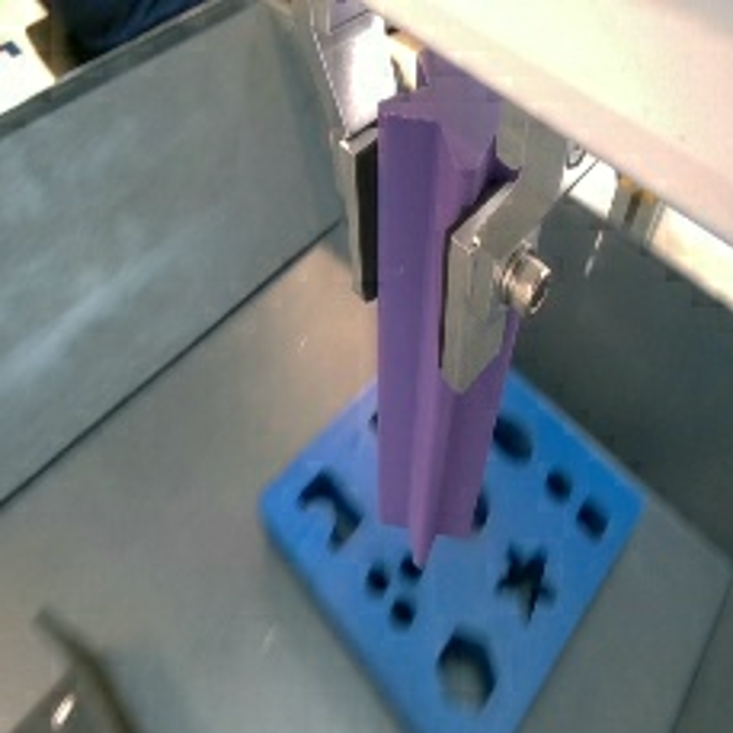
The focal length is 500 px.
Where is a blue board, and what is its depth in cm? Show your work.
Position in the image: (462, 648)
Endpoints: (357, 654), (583, 437)
Size in pixels = √((583 - 357)² + (654 - 437)²) = 313 px
Physical size ≈ 23.5 cm
Distance = focal length × physical size / size in pixels = 500 × 23.5 / 313 = 37.5 cm
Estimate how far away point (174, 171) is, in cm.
52.5
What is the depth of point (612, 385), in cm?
45.6
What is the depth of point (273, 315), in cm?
55.7
